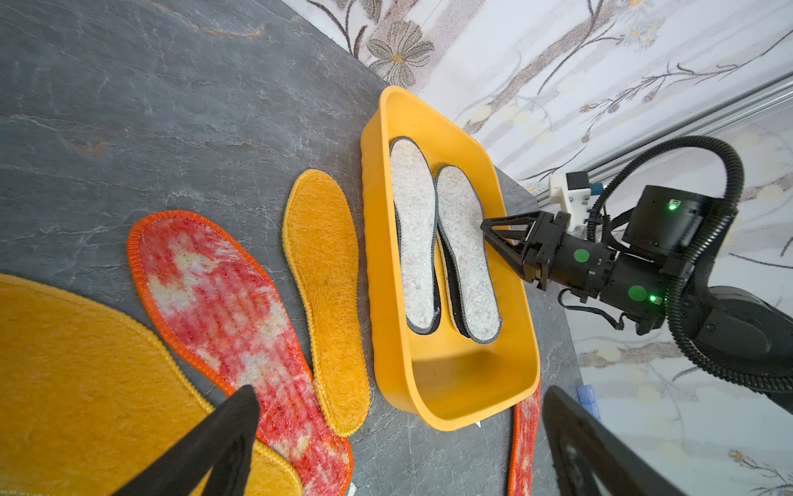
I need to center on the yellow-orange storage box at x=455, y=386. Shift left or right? That's right.
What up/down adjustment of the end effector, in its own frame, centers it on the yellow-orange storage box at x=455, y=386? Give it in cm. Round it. Go 20 centimetres down.
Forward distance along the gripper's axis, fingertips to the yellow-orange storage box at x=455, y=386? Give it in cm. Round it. Something like 16 centimetres.
